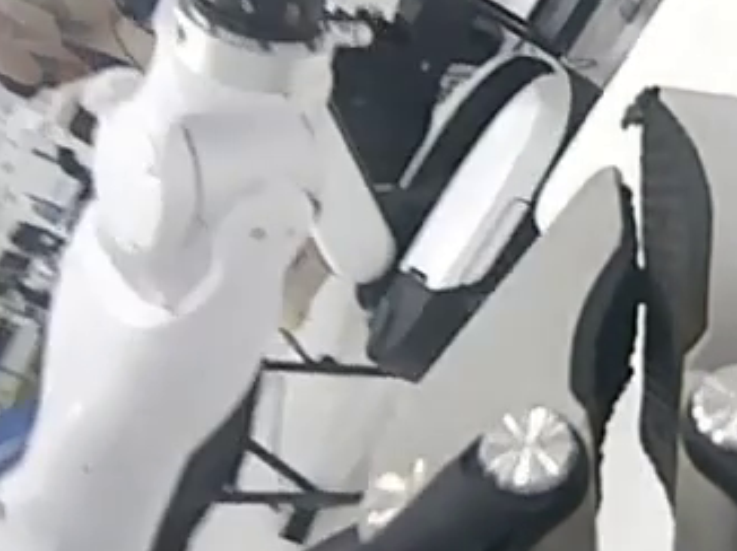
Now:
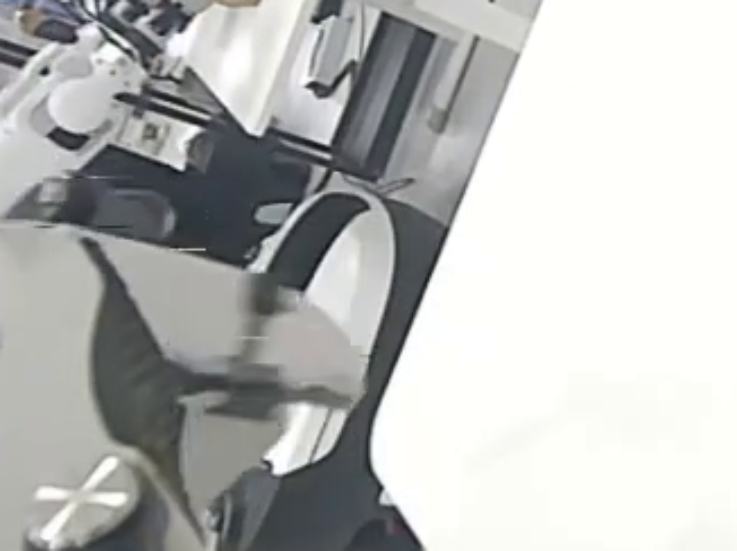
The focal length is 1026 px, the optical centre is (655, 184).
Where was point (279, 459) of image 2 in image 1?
[433, 273]
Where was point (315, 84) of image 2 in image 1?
out of view
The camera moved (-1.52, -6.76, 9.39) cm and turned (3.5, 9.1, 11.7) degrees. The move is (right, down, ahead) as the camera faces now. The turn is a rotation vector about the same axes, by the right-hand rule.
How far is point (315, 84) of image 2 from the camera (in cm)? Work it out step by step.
Match in image 1: out of view, so can't triangulate
Depth ≈ 312.8 cm
